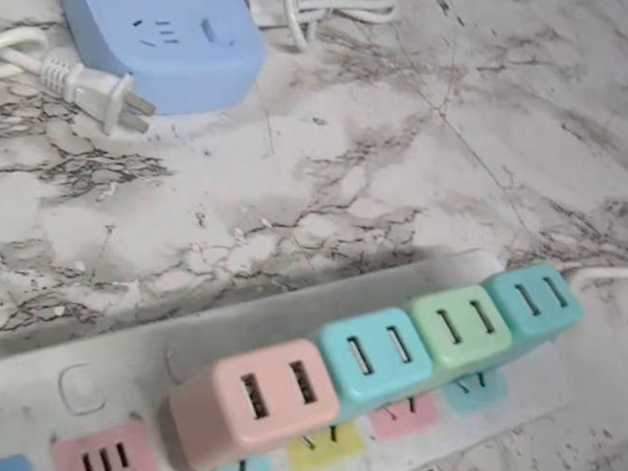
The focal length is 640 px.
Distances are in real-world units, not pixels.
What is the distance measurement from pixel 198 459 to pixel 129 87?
0.171 meters

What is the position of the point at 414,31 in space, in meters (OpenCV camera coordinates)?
(0.061, -0.132, 0.492)

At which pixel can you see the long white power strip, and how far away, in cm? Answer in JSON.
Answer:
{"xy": [71, 388], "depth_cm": 20.0}

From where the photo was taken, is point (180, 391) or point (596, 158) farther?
point (596, 158)

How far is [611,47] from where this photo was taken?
2.054ft

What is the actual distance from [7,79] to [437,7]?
1.119 feet

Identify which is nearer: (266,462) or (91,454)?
(91,454)

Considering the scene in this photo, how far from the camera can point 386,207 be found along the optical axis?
0.379 m

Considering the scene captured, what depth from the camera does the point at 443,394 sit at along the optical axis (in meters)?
0.289

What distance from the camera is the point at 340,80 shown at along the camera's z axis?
0.419m

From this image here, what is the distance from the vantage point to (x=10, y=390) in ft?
0.615

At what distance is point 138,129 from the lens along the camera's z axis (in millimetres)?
304

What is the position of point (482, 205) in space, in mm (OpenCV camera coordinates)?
(90, -16, 424)

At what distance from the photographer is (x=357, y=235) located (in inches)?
14.01

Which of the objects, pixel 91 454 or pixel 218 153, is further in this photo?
pixel 218 153

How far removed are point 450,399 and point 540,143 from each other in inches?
9.85

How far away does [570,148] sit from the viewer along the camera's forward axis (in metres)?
0.506

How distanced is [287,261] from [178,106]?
0.093 meters
